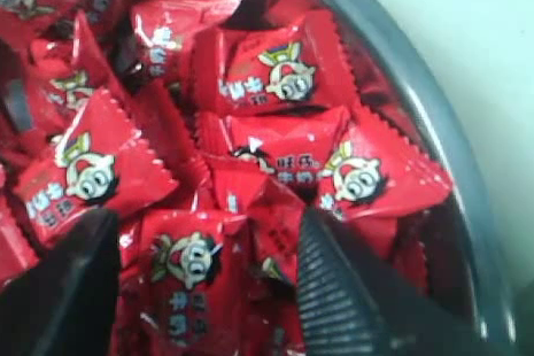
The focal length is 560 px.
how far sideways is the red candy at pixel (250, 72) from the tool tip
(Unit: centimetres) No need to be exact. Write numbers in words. Right: one centimetre
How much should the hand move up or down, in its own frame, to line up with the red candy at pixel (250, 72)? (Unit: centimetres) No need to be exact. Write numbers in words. Up: three centimetres
